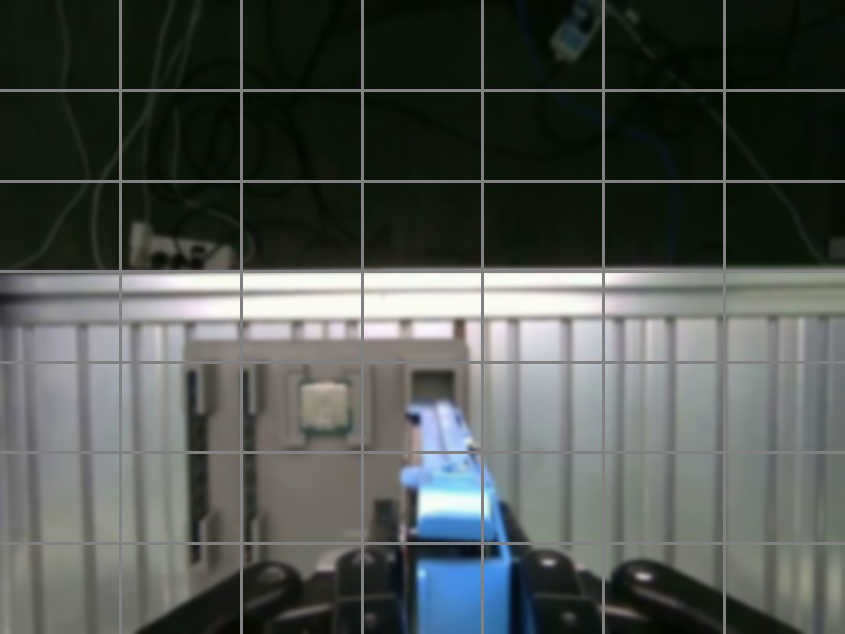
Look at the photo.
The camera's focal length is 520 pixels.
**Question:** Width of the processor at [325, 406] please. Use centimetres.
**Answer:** 4

